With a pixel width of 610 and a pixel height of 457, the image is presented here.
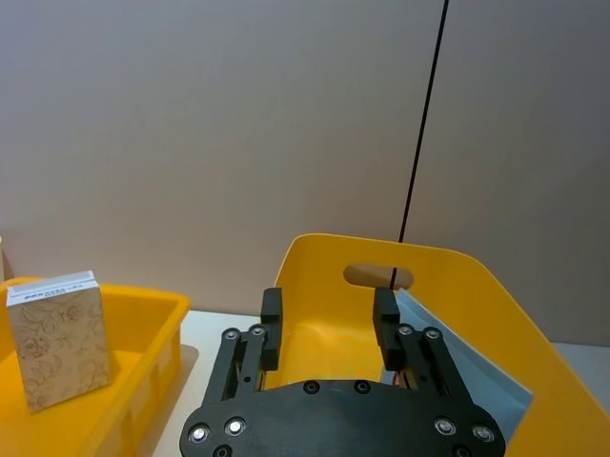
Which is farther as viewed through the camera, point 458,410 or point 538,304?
point 538,304

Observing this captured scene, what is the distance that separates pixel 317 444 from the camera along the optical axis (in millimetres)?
104

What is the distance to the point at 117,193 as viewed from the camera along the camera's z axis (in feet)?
1.36

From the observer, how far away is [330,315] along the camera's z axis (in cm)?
44.9

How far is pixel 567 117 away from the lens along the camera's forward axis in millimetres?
381

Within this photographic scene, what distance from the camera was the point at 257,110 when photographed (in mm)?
383

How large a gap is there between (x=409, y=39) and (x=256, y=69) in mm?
151

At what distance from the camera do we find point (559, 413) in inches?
9.66

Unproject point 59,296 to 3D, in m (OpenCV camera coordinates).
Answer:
(-0.191, 0.053, 0.287)

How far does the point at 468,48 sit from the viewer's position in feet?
1.18

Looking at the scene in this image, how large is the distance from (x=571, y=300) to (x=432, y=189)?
0.764 ft

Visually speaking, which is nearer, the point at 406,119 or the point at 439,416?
the point at 439,416

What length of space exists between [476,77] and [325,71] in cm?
15.0

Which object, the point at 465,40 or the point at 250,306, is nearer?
the point at 465,40

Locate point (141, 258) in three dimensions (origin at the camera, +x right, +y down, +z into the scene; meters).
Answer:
(-0.196, 0.036, 0.445)

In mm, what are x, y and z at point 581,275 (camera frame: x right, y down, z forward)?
(329, 56, 443)

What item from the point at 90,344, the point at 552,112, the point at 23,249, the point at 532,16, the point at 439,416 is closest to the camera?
the point at 439,416

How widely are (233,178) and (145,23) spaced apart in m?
0.17

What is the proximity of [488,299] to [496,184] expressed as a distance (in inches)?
5.11

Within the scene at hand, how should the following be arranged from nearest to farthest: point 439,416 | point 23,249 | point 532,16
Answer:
point 439,416 < point 532,16 < point 23,249

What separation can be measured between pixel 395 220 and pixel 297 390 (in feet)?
1.07

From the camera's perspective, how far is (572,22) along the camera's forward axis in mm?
351

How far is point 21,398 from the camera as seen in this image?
12.37 inches
